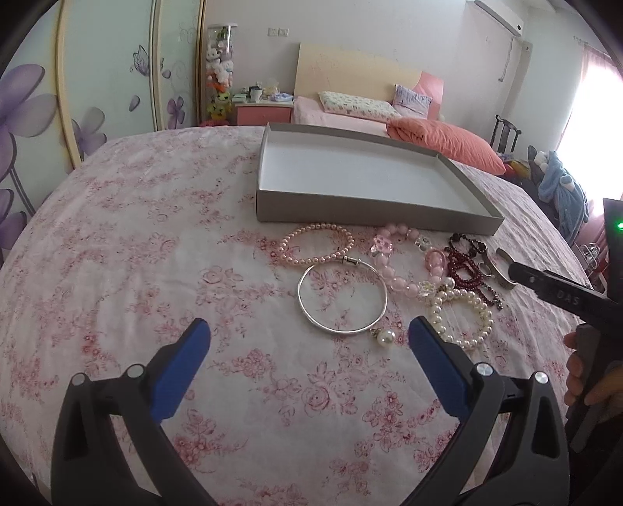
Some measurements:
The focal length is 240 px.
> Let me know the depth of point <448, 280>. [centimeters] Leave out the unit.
19.3
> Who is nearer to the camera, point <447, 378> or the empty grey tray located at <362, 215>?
point <447, 378>
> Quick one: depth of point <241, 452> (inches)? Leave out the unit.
3.7
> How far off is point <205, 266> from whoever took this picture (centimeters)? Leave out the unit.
17.9
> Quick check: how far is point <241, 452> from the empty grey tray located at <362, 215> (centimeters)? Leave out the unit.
21.7
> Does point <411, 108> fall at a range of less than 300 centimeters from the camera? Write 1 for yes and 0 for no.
1
